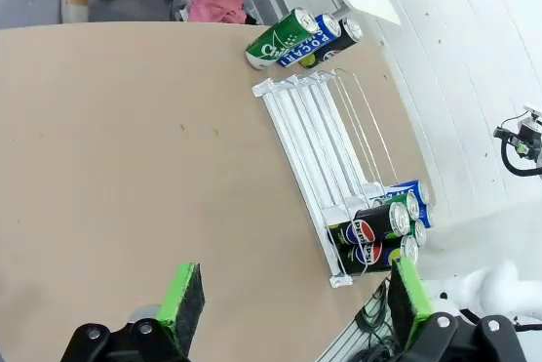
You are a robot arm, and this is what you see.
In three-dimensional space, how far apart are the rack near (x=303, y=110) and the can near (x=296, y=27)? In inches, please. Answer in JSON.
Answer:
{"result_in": 7.3}
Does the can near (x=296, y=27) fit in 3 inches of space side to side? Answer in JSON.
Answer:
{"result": true}
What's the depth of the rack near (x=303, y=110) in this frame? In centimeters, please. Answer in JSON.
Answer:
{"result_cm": 66.0}
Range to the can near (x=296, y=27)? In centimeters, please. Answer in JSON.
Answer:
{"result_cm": 51.7}
